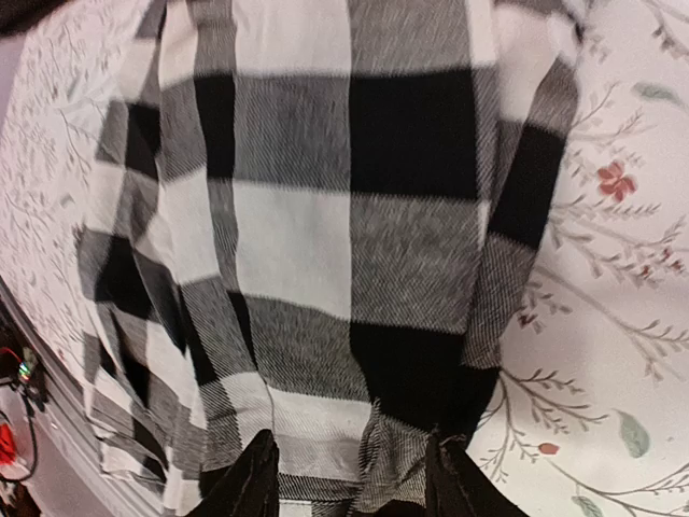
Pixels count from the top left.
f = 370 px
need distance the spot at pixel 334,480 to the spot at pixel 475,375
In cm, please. About 6.7 cm
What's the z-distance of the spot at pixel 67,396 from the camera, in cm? About 27.0 cm
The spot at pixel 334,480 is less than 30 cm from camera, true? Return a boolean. True
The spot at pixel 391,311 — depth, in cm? About 10.9 cm
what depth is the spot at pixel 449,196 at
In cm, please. About 9.9 cm
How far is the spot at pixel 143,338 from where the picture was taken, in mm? About 158 mm
